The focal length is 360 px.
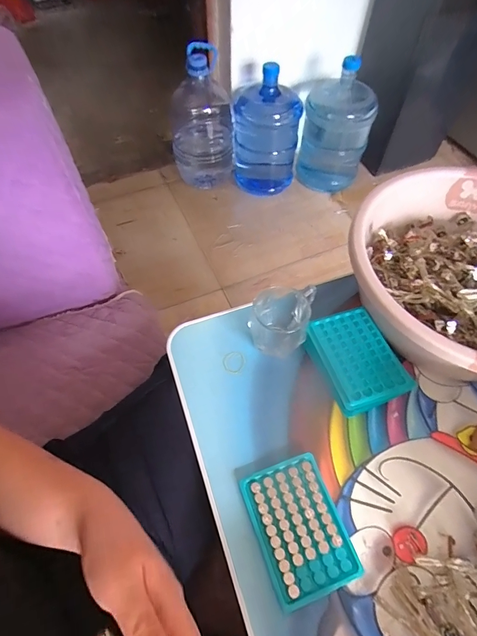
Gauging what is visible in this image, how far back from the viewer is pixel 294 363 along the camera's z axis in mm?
498

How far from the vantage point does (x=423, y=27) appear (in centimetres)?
114.2

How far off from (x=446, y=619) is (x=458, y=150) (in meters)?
1.811

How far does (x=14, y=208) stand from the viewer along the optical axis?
1.618 ft

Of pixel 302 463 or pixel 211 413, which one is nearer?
pixel 302 463

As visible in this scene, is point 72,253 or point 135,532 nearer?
point 135,532

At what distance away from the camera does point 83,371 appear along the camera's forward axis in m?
0.579

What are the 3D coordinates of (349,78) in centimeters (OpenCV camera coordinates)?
(36.5, -78.8, 119.1)

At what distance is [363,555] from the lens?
0.394 meters

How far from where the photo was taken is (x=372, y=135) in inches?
57.65

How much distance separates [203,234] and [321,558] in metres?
1.110

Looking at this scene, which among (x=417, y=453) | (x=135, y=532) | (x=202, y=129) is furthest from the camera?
(x=202, y=129)

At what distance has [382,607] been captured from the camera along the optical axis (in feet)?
1.208

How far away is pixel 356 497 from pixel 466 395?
21.0 cm

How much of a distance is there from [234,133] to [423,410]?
3.853 ft

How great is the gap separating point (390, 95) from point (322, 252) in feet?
2.111

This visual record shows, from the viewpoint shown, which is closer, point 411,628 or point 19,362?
point 411,628

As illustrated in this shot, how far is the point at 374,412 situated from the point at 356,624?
22.3 cm

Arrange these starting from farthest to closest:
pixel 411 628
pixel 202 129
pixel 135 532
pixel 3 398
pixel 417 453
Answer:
pixel 202 129 > pixel 3 398 > pixel 417 453 > pixel 411 628 > pixel 135 532

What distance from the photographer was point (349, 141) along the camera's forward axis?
4.375 feet

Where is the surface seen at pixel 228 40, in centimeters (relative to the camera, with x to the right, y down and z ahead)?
(-3.7, -103.7, 135.3)

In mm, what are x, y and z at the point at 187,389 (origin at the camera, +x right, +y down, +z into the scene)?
(-70, 98, 494)

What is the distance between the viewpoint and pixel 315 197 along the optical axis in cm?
141.4
